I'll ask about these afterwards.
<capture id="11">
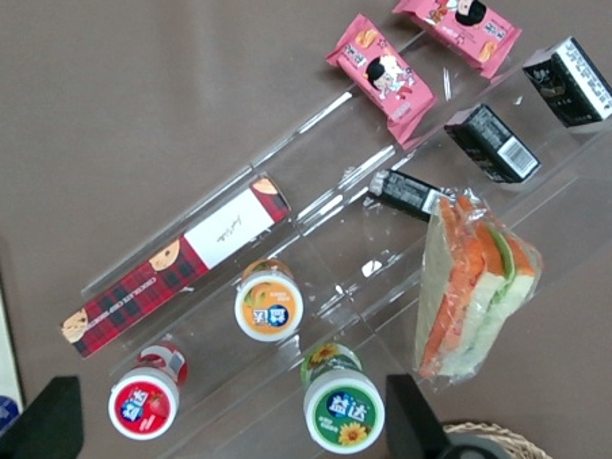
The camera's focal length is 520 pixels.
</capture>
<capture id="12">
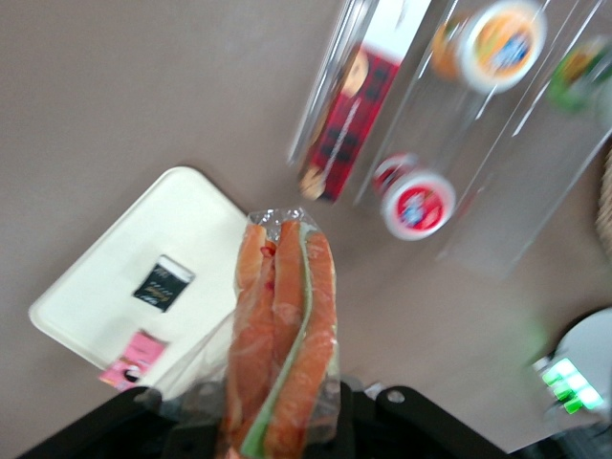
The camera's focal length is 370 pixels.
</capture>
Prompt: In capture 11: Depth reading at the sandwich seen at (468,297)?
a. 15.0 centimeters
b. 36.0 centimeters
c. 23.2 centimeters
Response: b. 36.0 centimeters

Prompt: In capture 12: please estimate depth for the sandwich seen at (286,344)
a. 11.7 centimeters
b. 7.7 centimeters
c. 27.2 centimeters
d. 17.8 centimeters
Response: a. 11.7 centimeters

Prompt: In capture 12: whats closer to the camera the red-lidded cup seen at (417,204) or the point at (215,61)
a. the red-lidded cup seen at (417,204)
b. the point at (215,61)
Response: a. the red-lidded cup seen at (417,204)

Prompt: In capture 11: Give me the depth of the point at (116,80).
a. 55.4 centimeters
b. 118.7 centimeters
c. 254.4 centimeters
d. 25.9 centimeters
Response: a. 55.4 centimeters

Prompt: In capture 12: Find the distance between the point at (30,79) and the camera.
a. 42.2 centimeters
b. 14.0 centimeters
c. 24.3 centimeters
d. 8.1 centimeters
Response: a. 42.2 centimeters

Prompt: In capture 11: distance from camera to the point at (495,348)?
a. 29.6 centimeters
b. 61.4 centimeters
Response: b. 61.4 centimeters

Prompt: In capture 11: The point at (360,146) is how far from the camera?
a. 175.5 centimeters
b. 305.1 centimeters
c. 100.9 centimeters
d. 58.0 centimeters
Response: d. 58.0 centimeters

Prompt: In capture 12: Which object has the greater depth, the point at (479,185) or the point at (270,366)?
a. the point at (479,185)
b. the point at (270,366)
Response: a. the point at (479,185)

